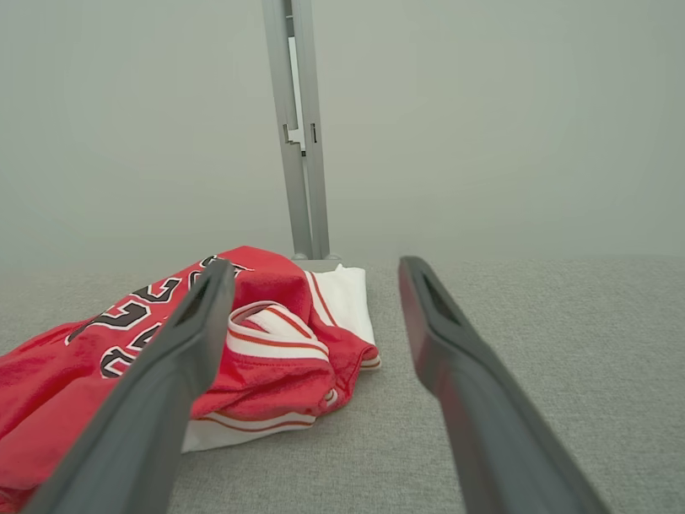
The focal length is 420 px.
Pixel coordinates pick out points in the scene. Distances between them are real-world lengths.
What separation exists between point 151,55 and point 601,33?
761 mm

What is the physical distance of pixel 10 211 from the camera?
894 millimetres

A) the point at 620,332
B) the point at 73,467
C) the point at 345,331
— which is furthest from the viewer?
the point at 620,332

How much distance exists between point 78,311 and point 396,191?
561 mm

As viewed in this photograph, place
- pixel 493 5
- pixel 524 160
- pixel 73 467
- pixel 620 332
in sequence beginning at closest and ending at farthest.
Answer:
1. pixel 73 467
2. pixel 620 332
3. pixel 493 5
4. pixel 524 160

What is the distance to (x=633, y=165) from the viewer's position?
741 mm

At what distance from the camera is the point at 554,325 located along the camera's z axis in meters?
0.379

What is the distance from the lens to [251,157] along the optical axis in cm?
79.5

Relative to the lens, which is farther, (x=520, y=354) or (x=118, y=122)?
(x=118, y=122)

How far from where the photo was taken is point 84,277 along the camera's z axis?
1.737ft

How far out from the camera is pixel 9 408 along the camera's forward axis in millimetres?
252

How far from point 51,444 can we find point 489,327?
330mm

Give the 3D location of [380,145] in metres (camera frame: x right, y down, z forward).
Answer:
(0.069, -0.202, 0.759)

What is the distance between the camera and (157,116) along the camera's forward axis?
775 mm

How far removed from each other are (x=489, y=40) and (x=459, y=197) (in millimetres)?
263

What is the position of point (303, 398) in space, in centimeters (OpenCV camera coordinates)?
(-2.4, 8.7, 25.8)

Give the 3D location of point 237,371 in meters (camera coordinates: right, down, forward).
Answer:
(-0.065, 0.071, 0.257)

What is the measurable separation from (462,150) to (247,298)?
22.43 inches

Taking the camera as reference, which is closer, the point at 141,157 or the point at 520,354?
the point at 520,354

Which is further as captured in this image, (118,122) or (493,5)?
(118,122)

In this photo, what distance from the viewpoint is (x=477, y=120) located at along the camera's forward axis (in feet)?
2.390

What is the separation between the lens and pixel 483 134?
738mm

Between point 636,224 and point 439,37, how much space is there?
481mm
